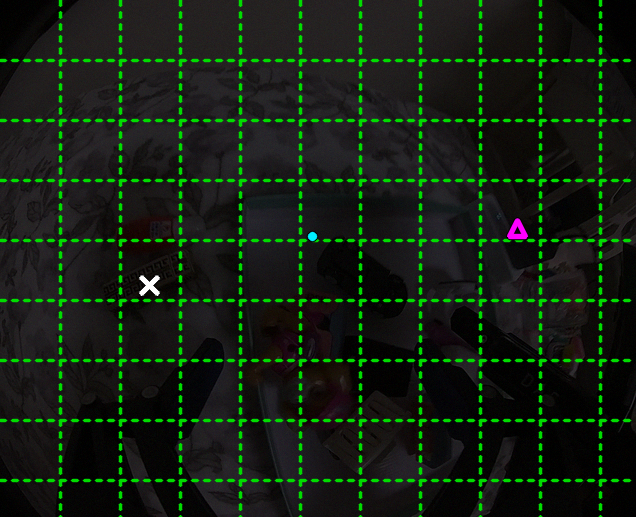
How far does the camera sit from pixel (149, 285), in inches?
The image puts pixel (149, 285) at a depth of 5.6 inches.
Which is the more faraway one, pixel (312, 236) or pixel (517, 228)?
Of the pair pixel (312, 236) and pixel (517, 228), the one farther out is pixel (517, 228).
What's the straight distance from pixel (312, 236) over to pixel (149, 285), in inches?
Straight-line distance, pixel (312, 236) to pixel (149, 285): 5.2 inches.
